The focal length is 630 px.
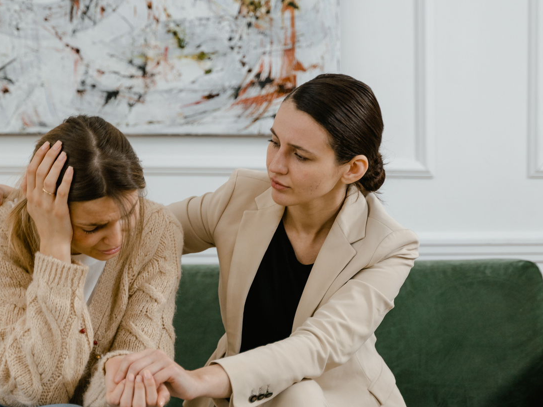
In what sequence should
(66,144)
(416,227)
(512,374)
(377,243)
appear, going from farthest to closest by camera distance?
(416,227) > (512,374) > (377,243) > (66,144)

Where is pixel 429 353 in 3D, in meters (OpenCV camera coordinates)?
(0.45, 0.43, 1.82)

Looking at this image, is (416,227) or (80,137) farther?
(416,227)

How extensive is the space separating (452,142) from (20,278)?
1530 mm

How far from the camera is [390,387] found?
54.0 inches

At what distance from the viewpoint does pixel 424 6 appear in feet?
7.07

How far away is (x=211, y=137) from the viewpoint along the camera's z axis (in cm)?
208

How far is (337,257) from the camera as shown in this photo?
1331 millimetres

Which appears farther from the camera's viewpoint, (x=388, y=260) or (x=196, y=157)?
(x=196, y=157)

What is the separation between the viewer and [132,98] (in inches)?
79.4

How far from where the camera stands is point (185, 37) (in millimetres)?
2037

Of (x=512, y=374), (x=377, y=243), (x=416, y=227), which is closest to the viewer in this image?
(x=377, y=243)

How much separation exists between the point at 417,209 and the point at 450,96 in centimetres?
40

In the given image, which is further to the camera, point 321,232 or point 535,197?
point 535,197

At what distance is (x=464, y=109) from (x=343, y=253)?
108 cm

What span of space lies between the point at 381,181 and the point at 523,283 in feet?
2.37

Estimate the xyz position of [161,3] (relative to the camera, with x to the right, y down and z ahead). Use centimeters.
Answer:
(-36, -65, 203)

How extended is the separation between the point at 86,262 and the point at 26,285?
136 millimetres

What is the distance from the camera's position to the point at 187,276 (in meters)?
1.83

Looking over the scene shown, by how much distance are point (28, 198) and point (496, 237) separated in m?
1.62

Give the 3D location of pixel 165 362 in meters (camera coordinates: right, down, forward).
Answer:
(-0.18, 0.28, 1.07)

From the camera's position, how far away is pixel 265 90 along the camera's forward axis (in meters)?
2.08

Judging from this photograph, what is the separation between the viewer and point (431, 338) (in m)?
1.83
